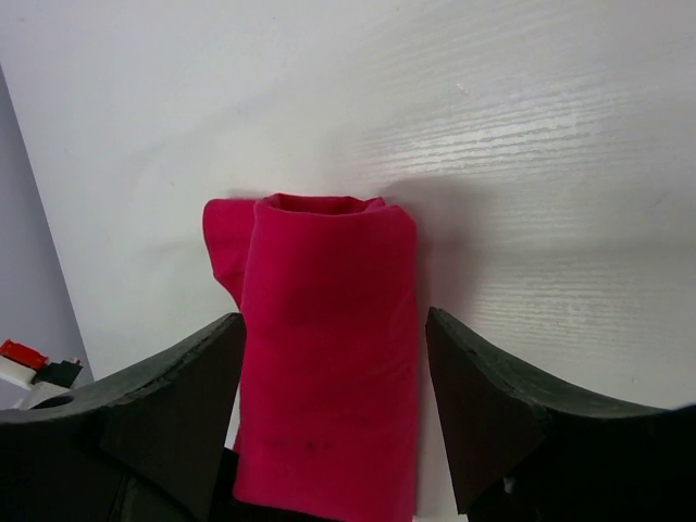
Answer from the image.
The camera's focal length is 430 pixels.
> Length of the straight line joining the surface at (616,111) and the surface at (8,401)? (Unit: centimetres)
79.2 cm
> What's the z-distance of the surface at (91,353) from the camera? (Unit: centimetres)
66.6 cm
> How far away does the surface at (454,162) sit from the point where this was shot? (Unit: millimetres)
214 mm
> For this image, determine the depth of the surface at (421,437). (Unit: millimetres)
274 mm
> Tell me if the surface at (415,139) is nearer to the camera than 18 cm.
No
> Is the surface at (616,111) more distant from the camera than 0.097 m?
Yes
